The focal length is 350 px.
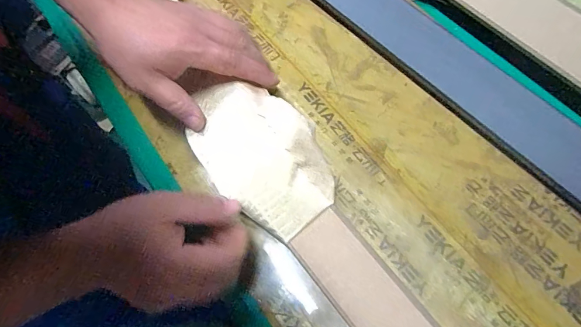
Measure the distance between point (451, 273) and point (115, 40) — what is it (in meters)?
0.36

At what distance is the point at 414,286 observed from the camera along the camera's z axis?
324mm

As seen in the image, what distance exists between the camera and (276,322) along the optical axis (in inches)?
12.78

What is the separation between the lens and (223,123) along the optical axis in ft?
1.12

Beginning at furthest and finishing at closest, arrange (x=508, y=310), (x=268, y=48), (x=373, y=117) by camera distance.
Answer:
(x=268, y=48), (x=373, y=117), (x=508, y=310)

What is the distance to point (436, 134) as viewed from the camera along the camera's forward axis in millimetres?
383

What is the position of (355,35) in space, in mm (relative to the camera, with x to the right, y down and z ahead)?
(81, -158, 442)

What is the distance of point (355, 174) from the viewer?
1.218ft

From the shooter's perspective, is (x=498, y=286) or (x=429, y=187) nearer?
(x=498, y=286)

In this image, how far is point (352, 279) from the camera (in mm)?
312

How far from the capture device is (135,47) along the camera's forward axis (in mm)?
308

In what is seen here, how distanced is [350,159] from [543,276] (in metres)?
0.21

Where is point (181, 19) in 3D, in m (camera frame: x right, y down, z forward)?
(-0.098, -0.129, 0.326)

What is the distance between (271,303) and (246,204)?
9.6cm

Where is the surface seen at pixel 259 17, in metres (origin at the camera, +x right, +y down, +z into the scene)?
(-0.040, -0.189, 0.468)

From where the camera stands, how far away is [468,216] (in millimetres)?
345

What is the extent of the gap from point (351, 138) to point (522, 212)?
18.5cm

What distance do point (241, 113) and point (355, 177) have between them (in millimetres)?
134

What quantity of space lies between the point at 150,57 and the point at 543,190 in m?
0.39

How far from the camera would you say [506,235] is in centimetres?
33.5

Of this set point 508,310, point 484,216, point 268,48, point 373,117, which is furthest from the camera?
point 268,48

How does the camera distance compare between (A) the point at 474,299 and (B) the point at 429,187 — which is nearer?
(A) the point at 474,299
